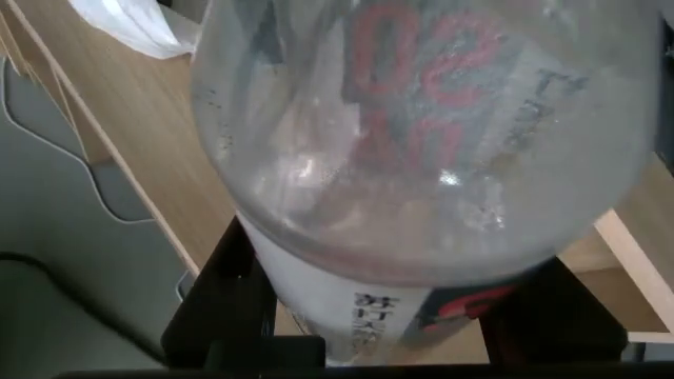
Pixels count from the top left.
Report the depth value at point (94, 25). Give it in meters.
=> 0.414 m
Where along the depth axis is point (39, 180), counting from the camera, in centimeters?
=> 90.6 cm
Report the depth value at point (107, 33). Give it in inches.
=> 16.5 in
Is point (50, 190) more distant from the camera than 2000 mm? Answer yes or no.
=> no
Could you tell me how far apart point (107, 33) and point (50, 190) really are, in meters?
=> 0.719 m
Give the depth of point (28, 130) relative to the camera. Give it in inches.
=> 34.7 in
